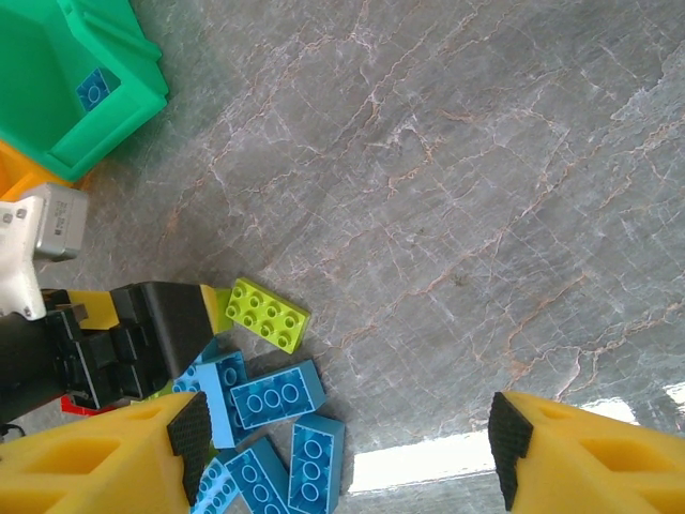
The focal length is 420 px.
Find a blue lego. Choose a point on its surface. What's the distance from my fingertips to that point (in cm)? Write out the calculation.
Where the fingertips would meet: pixel (348, 410), depth ≈ 9.3 cm
Blue lego: pixel (317, 436), depth ≈ 28.9 cm
Ahead = object depth - fingertip depth = 28.9 - 9.3 = 19.6 cm
Right of the fingertips ≈ -2.1 cm
Down from the fingertips ≈ 9.1 cm
Distance = √(ahead² + right² + down²) = √(19.6² + (-2.1)² + 9.1²) = 21.7 cm
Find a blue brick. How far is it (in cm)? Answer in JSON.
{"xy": [286, 393], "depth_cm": 29.2}
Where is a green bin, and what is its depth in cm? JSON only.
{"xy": [60, 45], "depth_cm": 38.5}
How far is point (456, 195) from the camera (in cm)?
25.9
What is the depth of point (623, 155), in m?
0.22
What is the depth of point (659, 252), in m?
0.22
